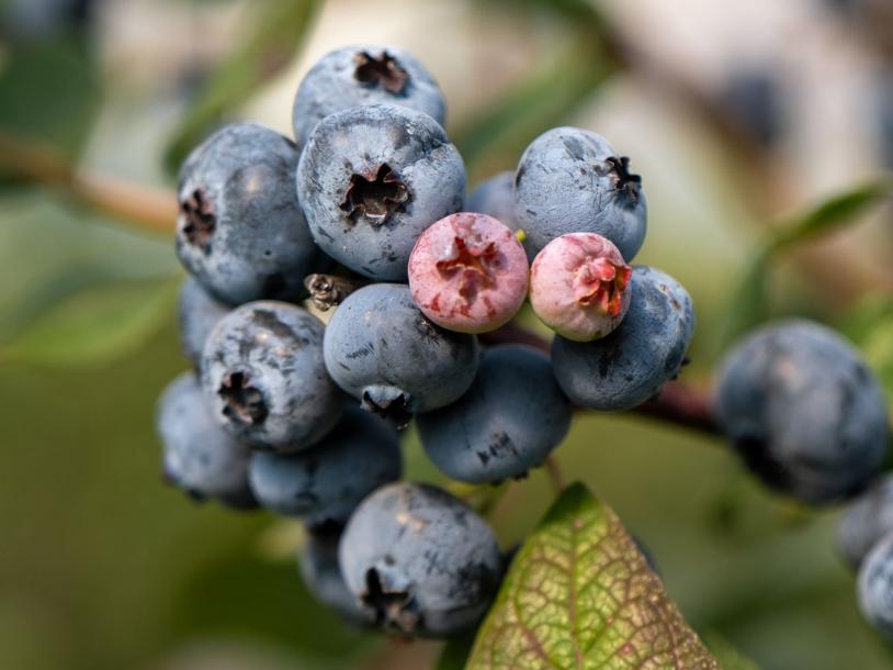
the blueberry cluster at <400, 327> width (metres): 0.04
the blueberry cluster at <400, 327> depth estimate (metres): 0.14
